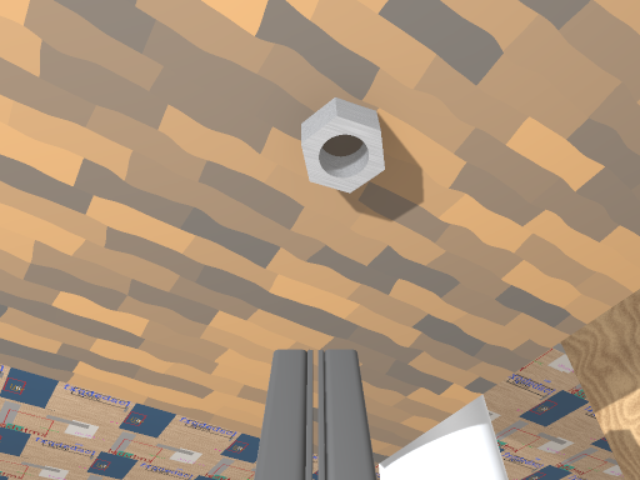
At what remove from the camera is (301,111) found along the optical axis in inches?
6.68

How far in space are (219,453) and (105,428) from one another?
39.5cm

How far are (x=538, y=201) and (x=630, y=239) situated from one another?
0.160ft

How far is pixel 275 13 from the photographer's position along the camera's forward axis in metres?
0.149

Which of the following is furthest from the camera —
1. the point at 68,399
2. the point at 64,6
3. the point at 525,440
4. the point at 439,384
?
the point at 525,440

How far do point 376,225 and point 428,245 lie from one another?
0.081 feet

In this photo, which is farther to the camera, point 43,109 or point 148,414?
point 148,414

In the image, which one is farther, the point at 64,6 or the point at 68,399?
the point at 68,399

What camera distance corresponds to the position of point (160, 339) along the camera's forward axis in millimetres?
247

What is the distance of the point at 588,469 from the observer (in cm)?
193.4

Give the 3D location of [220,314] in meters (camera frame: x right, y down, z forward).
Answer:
(-0.046, 0.035, 0.236)

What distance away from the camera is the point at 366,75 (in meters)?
0.162

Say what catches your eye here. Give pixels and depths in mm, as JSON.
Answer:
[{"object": "nut", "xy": [348, 165], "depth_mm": 176}]

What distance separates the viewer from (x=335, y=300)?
0.758 ft

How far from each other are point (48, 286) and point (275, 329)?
103 millimetres

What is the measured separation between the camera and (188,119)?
17.1cm

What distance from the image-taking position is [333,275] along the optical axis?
220 millimetres

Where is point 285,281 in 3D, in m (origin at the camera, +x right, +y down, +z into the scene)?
(-0.015, 0.018, 0.222)
